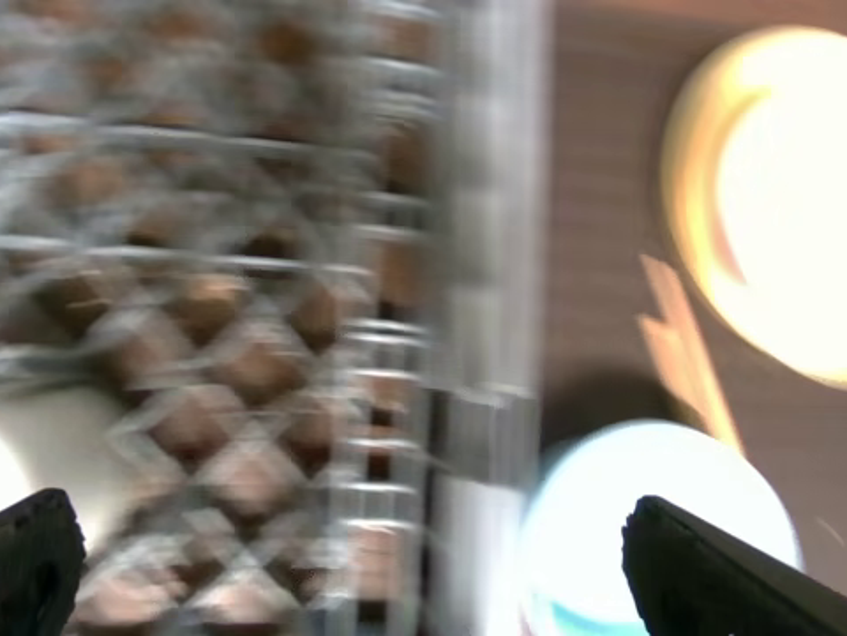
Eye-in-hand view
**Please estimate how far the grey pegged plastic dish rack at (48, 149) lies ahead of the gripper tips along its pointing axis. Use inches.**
roughly 7.5 inches

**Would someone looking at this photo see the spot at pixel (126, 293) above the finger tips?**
yes

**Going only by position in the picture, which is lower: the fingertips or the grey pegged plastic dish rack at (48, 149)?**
the fingertips

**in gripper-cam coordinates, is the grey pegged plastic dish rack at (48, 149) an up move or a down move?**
up

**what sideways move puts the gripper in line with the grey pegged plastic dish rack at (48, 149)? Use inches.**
5.3 inches to the left

